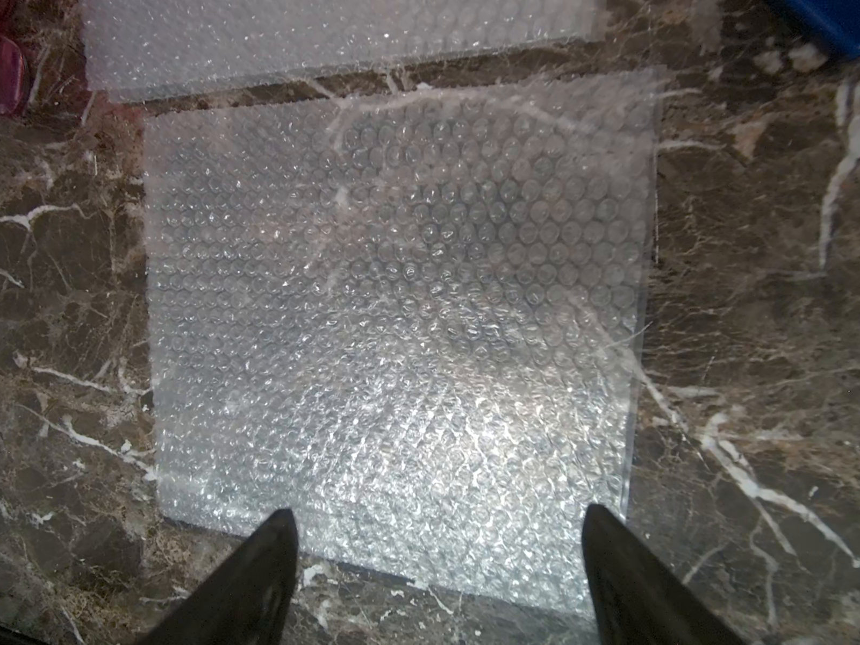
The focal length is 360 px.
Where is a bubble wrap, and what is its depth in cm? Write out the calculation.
Location: (399, 258)
Endpoints: (149, 327), (633, 341)
Apparent size = sqrt((633 - 149)**2 + (341 - 327)**2) = 484 px
Physical size ~ 30.0 cm
Depth = focal length * physical size / apparent size = 360 * 30.0 / 484 = 22.3 cm
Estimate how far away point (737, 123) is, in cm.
16.0
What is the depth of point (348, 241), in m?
0.211
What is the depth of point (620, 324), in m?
0.179
